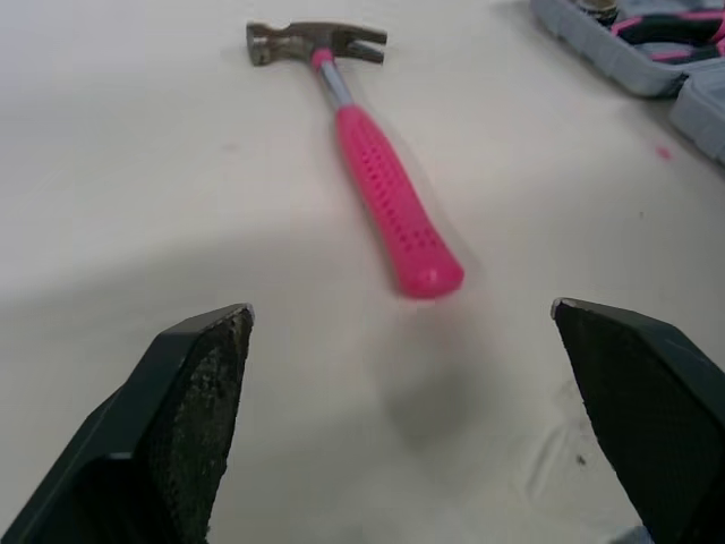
From this vantage point, how far off is the spot at pixel (667,377) in centimetres? Digits only.
=> 6.5
Where along the depth axis is the spot at pixel (363,179), counting from the camera in centimetres? Digits only.
=> 17.2
Can you see whether the spot at pixel (605,102) or the spot at pixel (195,385) is farther from the camera?
=> spot at pixel (605,102)
